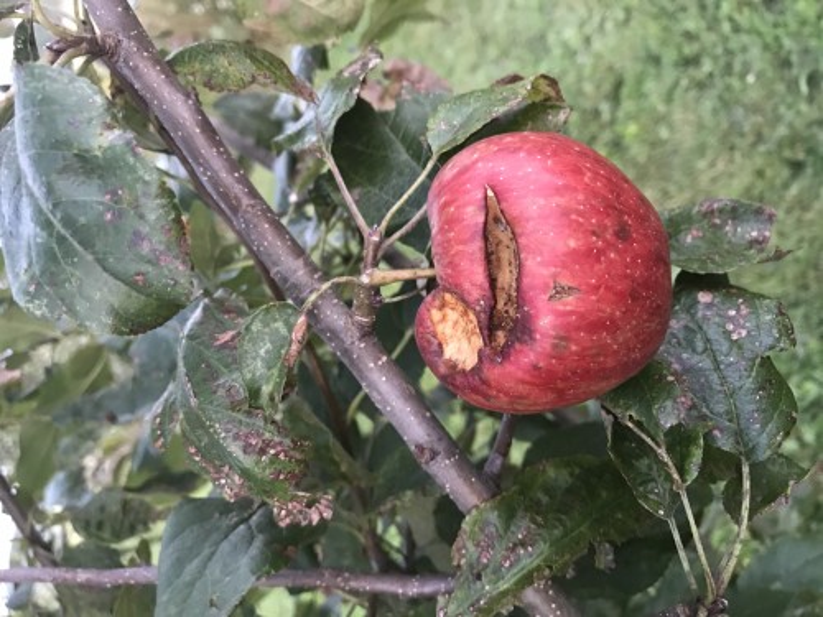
the green leaf at pixel 232,403 distance from lens ... 419 mm
camera-to-red apple distance ... 386 mm
the point at 27,94 range from camera ... 400 mm
range to the point at 262,324 ... 402 mm
the red apple at pixel 540,275 → the point at 262,324 length ... 76 mm
camera range to the point at 713,308 ... 435 mm
the point at 114,201 camera depth ... 386 mm
